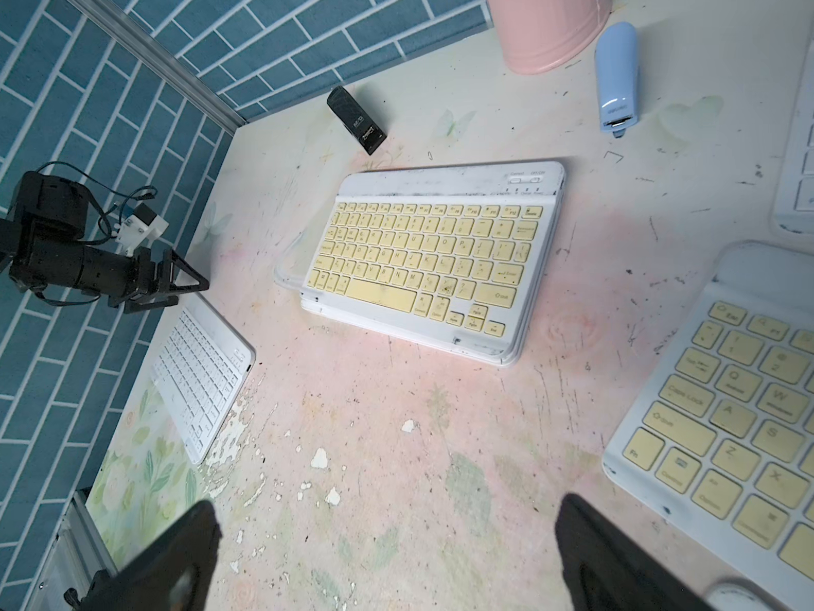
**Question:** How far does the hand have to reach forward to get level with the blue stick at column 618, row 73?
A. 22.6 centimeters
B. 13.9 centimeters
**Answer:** A. 22.6 centimeters

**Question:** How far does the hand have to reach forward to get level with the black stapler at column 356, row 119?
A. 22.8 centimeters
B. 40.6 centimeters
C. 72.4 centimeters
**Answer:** B. 40.6 centimeters

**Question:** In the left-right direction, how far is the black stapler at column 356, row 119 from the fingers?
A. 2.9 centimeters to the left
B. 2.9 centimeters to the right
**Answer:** A. 2.9 centimeters to the left

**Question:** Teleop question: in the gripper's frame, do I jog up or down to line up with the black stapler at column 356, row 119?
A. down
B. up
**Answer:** B. up

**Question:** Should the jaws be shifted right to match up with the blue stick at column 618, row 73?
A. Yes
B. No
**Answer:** A. Yes

